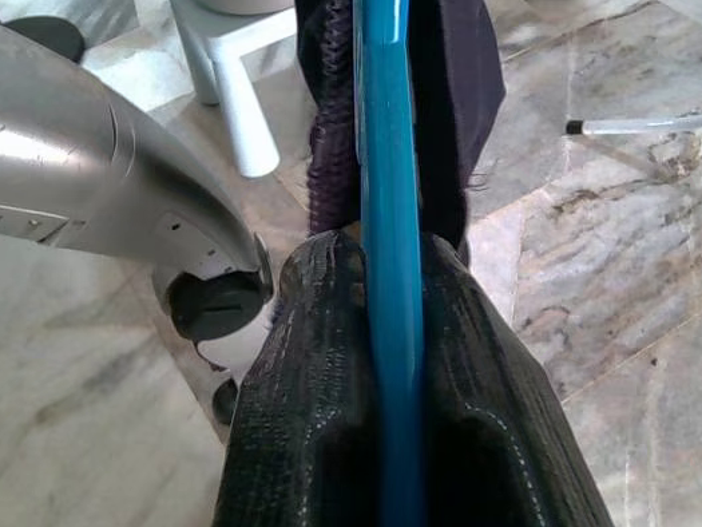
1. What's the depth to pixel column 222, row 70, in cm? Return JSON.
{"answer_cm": 84.1}
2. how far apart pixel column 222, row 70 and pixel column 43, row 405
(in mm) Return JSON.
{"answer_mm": 591}
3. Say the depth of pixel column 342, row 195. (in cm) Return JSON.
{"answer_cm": 11.3}
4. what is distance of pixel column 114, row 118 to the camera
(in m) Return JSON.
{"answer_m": 0.298}
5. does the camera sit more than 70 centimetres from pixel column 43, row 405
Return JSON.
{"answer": true}
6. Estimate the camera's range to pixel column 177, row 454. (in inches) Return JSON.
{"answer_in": 31.1}
